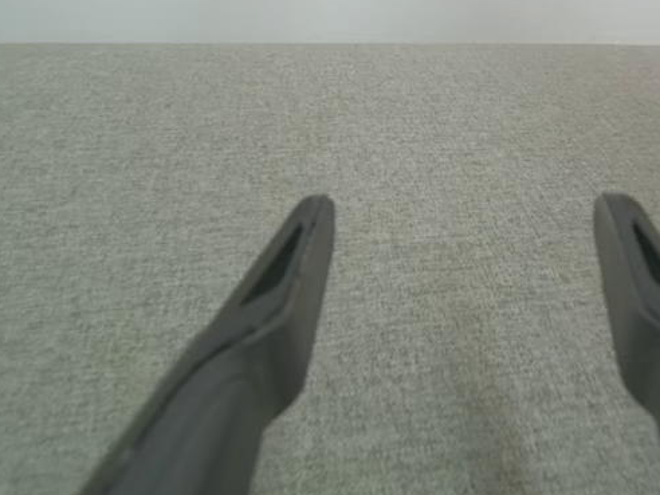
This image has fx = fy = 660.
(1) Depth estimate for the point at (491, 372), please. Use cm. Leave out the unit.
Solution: 14.7
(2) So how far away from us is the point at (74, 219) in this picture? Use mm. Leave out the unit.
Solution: 194
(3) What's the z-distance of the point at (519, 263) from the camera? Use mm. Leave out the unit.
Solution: 173
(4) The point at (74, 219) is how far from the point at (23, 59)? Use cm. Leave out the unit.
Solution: 14.2
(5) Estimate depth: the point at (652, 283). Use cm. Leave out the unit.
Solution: 7.7
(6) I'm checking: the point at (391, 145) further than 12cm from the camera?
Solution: Yes.
